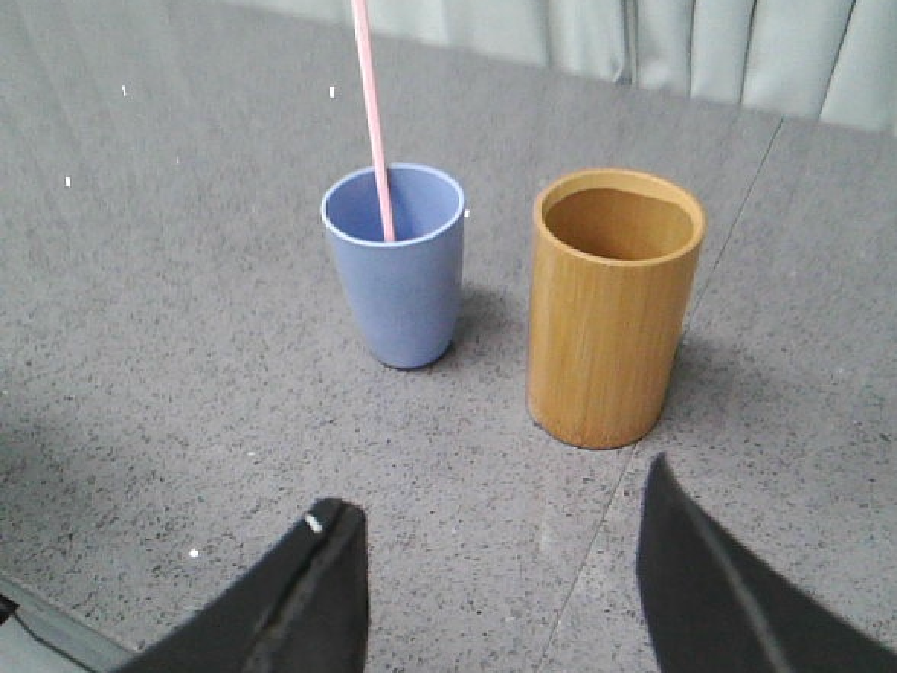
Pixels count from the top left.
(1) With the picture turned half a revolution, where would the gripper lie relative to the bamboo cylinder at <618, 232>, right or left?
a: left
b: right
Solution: b: right
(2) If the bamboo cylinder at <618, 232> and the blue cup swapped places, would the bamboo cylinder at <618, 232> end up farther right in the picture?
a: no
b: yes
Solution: a: no
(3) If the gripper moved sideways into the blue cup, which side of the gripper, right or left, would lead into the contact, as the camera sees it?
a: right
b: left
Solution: b: left
